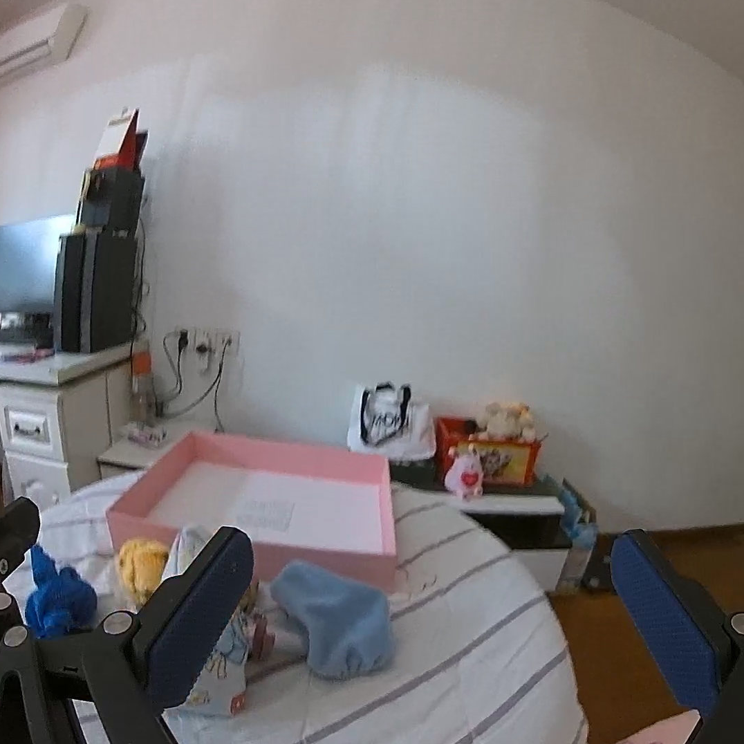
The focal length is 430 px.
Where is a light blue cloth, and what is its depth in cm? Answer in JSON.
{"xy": [343, 621], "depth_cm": 28.5}
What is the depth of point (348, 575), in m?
0.376
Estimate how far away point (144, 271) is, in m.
1.265
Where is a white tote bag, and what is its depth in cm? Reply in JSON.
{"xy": [390, 424], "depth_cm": 141.5}
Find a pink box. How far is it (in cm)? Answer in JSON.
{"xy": [313, 503], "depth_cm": 52.5}
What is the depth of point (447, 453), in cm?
139.4
